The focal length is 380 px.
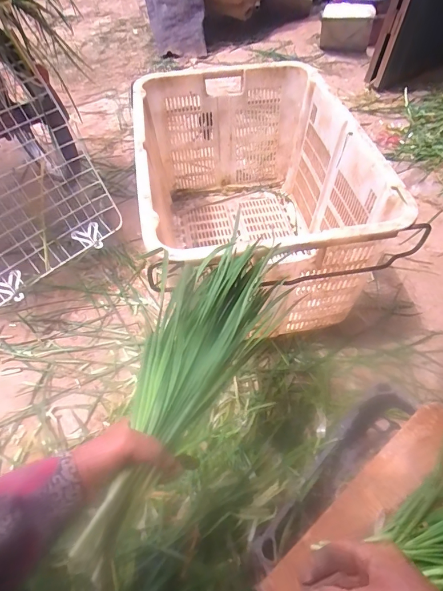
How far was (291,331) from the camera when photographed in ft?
3.10

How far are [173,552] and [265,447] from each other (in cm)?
24.4

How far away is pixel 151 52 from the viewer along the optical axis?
7.207 ft

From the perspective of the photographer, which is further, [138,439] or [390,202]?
[390,202]

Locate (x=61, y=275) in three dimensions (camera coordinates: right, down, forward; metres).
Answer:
(-0.457, -0.058, 1.092)

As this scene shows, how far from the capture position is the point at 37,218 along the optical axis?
3.098 feet

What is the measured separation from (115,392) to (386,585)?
704 mm

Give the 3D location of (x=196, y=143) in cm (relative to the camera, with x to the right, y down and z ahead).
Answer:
(-7.9, -48.3, 121.0)

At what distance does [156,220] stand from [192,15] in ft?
6.30

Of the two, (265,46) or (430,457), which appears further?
(265,46)

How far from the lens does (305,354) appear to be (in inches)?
36.55

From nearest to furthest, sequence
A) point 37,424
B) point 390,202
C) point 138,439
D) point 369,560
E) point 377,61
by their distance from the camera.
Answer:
point 369,560 → point 138,439 → point 390,202 → point 37,424 → point 377,61

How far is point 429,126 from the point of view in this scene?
1537mm

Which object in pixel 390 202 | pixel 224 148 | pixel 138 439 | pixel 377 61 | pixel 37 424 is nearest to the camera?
pixel 138 439

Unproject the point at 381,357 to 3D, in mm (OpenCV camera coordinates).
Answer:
(394, 152, 938)

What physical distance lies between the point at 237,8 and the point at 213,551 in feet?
8.15

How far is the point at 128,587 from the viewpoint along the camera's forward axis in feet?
1.81

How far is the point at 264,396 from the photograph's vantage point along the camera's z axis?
0.85 metres

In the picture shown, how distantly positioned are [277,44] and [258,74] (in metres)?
1.32

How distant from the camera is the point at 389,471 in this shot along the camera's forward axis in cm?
49.6

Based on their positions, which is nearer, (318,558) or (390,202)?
(318,558)

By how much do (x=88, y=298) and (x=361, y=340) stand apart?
2.397 ft

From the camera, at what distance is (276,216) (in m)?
1.24
